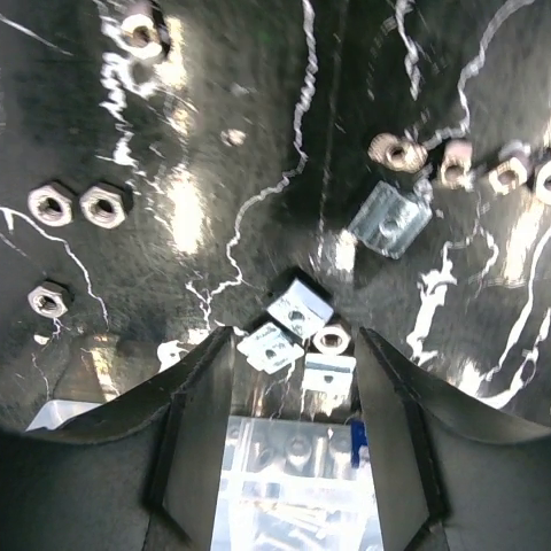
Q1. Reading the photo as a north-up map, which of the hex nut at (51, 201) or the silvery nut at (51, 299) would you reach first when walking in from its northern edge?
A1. the hex nut

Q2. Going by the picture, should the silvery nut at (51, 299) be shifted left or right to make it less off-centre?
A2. right

